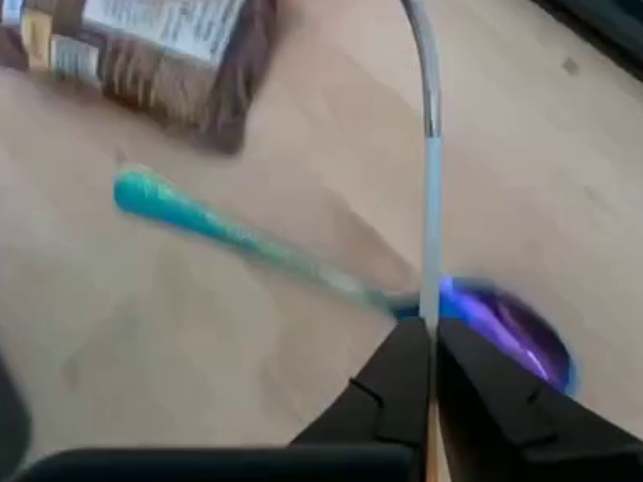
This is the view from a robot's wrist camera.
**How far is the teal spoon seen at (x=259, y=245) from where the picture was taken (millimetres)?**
I'd say 228mm.

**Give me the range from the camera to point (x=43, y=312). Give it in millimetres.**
Somewhere near 254mm.

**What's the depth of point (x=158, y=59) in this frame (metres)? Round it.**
Approximately 0.23m.

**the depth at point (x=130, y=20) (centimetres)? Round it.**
That's 23cm.

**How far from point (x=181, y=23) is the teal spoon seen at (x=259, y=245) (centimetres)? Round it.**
About 10cm, straight-line.

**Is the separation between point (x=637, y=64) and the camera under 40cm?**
yep

